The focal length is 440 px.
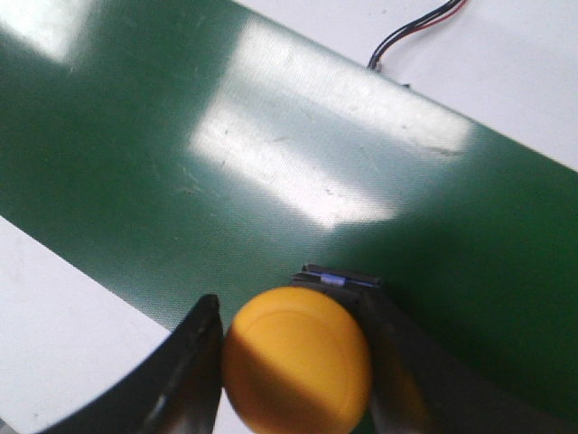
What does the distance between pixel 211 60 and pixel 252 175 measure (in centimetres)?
5.9

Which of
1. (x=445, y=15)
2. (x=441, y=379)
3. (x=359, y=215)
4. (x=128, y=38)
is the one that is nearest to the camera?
(x=441, y=379)

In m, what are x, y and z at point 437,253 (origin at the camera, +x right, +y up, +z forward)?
(0.064, -0.020, 0.188)

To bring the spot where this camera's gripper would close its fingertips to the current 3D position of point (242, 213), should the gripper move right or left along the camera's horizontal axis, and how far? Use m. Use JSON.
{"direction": "left", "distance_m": 0.023}

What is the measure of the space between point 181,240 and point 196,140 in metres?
0.05

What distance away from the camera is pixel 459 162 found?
0.19 metres

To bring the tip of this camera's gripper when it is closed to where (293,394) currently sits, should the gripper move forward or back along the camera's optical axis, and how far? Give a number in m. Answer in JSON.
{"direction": "back", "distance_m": 0.022}

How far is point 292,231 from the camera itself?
0.20 m

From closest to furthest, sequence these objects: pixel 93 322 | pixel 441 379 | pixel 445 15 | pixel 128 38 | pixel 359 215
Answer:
pixel 441 379
pixel 359 215
pixel 128 38
pixel 445 15
pixel 93 322

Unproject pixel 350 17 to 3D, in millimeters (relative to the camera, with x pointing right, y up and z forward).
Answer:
(39, 115, 272)

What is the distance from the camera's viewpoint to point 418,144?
191 mm

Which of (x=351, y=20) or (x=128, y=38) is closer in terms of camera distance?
(x=128, y=38)

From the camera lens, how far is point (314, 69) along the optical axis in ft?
0.66

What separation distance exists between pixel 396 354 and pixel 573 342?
13.2 cm

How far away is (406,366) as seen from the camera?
0.08m

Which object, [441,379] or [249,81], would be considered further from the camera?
[249,81]

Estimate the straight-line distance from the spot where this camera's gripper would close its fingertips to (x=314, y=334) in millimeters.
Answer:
20

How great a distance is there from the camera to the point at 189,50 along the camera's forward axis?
8.43 inches

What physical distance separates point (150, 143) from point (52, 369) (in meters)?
0.18

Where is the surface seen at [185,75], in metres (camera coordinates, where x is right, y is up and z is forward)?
(-0.048, 0.063, 0.214)

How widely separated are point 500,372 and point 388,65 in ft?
0.57

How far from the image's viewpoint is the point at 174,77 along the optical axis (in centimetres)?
21.5

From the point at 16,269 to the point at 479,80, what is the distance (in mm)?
321

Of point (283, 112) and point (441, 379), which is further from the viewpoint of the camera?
point (283, 112)

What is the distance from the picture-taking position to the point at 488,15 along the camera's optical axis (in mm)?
256

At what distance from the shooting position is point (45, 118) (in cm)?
22.9

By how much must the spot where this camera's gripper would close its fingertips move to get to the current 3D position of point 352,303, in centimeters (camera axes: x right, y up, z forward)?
(1.4, 0.7, -0.3)
